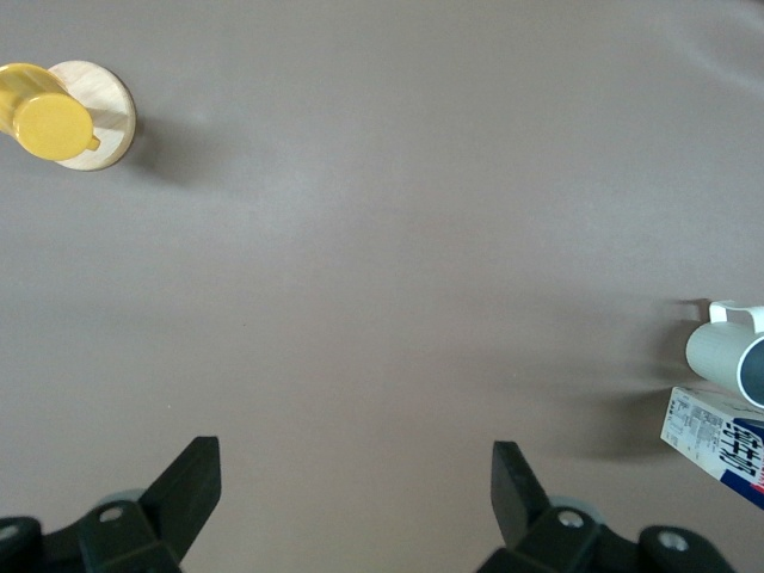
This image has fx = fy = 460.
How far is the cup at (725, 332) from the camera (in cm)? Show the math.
True size ~ 10.2 cm
Opposite edges: (725, 301), (725, 387)
Size in the image = 387 - 301 = 86 px
Depth = focal length * true size / size in the image = 460 * 10.2 / 86 = 54.6 cm
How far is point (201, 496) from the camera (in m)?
0.14
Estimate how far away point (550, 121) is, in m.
0.56
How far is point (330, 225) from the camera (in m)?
0.58
